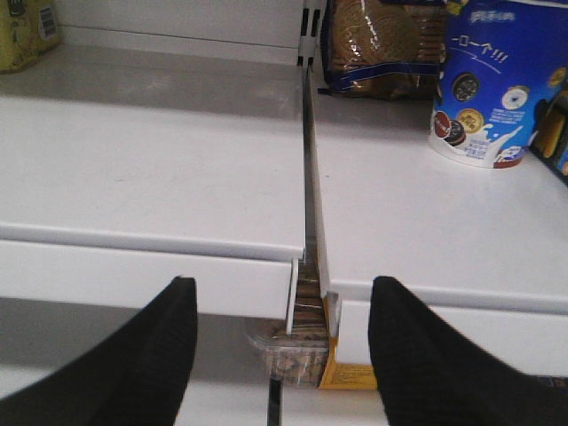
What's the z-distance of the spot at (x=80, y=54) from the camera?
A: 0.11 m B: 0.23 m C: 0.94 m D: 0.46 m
D

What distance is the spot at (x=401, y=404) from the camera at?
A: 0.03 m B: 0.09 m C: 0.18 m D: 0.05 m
B

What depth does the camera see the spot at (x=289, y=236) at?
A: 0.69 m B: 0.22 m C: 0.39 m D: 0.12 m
B

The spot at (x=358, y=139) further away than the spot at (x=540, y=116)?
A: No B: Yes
B

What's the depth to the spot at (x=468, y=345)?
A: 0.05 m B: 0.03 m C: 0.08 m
C

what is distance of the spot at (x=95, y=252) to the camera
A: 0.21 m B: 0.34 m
A

